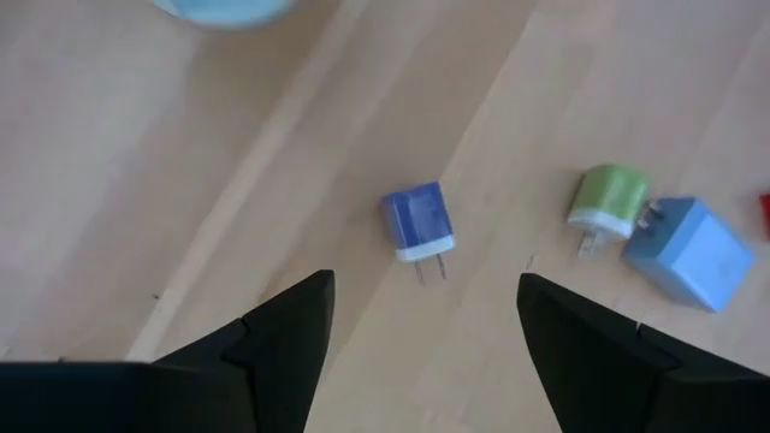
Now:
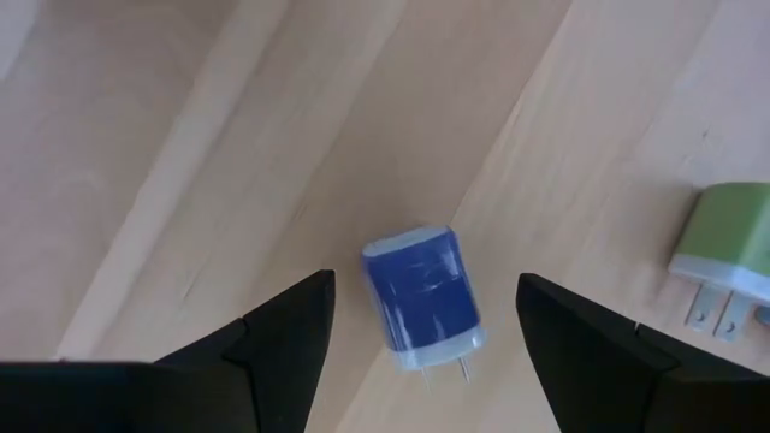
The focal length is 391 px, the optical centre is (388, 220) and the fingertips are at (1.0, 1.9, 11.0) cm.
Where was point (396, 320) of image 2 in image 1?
[401, 231]
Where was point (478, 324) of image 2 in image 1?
[451, 234]
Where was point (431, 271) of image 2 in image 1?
[423, 202]
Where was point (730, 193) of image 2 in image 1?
[597, 171]
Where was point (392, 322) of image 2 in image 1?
[398, 233]
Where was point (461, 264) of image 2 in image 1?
[440, 201]
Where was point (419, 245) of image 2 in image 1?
[416, 189]
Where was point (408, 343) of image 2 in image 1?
[405, 244]
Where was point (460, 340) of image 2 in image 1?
[439, 243]
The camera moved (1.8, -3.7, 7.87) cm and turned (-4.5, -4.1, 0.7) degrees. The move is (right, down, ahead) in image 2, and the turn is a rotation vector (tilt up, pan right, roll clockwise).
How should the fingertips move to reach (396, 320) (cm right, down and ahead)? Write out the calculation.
Match in image 1: (401, 231)
Lens distortion: small
With the camera's turn undone = (401, 231) rotated by (4.5, 4.1, -0.7) degrees = (429, 200)
Parallax in y = 200 − 320 = -120 px
Pixels from centre = 200 − 220 = -20 px
Depth = (focal length × move down − pixels from centre × move ahead) ÷ parallax = (391 × (-3.7) − (-20) × 7.87) ÷ (-120) = (-1446.7 − (-157.4)) ÷ (-120) = -1289.3 ÷ (-120) = 10.7 cm
Right of the camera = (x − centre x) × depth ÷ focal length = (396 − 388) × 10.7 ÷ 391 = 0.2 cm
Down from the camera = (y − centre y) × depth ÷ focal length = (320 − 220) × 10.7 ÷ 391 = 2.7 cm
From the fingertips = (right, down, depth) − fingertips = (0.2, 2.7, 10.7) − (1.0, 1.9, 11.0) = (-0.8, 0.8, -0.3) cm
Is that point where the fingertips would close? yes
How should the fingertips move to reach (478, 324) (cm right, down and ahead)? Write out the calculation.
Match in image 1: (451, 234)
Lens distortion: small
With the camera's turn undone = (451, 234) rotated by (4.5, 4.1, -0.7) degrees = (480, 202)
Parallax in y = 202 − 324 = -122 px
Pixels from centre = 202 − 220 = -18 px
Depth = (focal length × move down − pixels from centre × move ahead) ÷ parallax = (391 × (-3.7) − (-18) × 7.87) ÷ (-122) = (-1446.7 − (-141.66)) ÷ (-122) = -1305.04 ÷ (-122) = 10.7 cm
Right of the camera = (x − centre x) × depth ÷ focal length = (478 − 388) × 10.7 ÷ 391 = 2.5 cm
Down from the camera = (y − centre y) × depth ÷ focal length = (324 − 220) × 10.7 ÷ 391 = 2.8 cm
From the fingertips = (right, down, depth) − fingertips = (2.5, 2.8, 10.7) − (1.0, 1.9, 11.0) = (1.5, 0.9, -0.3) cm
Is that point where the fingertips would close? yes
